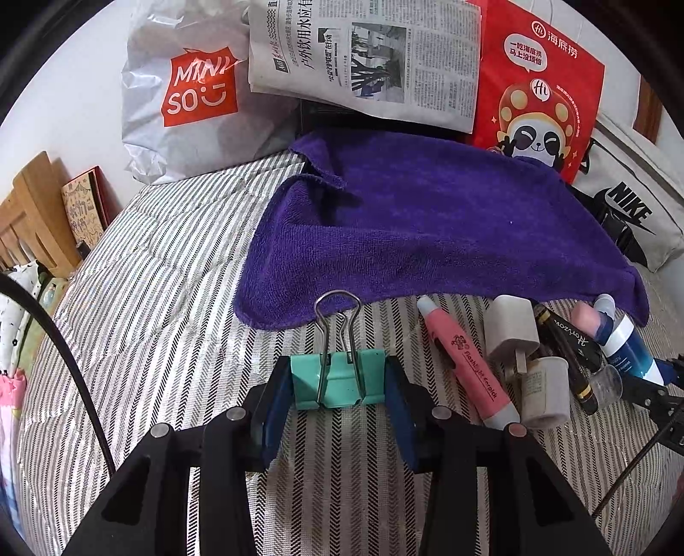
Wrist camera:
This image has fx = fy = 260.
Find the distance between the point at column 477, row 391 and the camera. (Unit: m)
0.107m
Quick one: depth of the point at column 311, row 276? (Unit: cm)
13.6cm
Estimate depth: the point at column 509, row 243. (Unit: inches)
7.2in
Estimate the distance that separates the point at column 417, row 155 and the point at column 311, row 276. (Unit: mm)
224mm
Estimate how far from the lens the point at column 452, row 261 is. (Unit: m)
0.135m
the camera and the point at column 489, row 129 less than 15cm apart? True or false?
false
